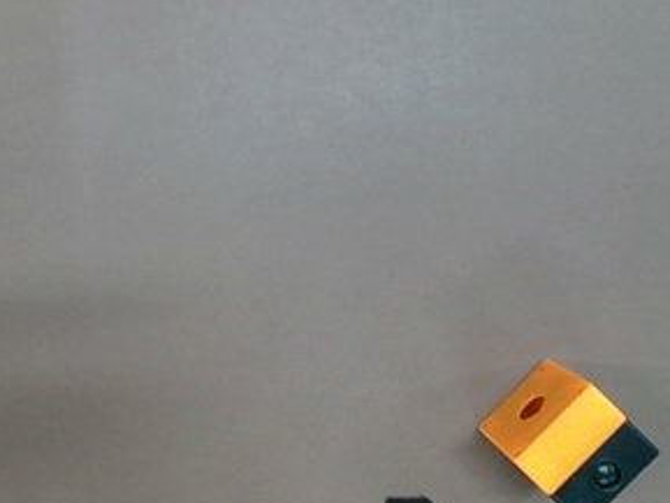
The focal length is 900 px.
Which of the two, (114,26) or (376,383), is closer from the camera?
(114,26)

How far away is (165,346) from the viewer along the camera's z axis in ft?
2.107

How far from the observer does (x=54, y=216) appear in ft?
2.030

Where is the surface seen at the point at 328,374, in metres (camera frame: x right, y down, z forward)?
(-0.007, 0.088, 0.663)

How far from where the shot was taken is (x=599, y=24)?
0.666 metres

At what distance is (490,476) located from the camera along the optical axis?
691mm

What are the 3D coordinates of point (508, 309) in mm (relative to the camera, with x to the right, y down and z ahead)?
(121, 40, 679)

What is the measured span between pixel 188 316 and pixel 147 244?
0.060 m

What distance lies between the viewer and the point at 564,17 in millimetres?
661

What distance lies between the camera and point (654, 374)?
70.2 centimetres

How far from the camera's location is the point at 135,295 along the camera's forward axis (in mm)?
635

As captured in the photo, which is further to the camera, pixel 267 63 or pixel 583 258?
pixel 583 258

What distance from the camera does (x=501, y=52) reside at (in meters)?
0.657

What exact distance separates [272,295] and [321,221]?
0.064 meters

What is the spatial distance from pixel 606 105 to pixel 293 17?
9.13 inches

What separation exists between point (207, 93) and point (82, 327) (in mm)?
190

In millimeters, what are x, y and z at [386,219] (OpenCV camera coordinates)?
(34, -24, 657)

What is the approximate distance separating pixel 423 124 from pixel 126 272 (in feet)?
0.776

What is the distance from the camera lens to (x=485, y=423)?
2.228 feet

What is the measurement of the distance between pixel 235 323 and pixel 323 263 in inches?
3.01

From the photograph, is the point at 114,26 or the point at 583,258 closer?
the point at 114,26
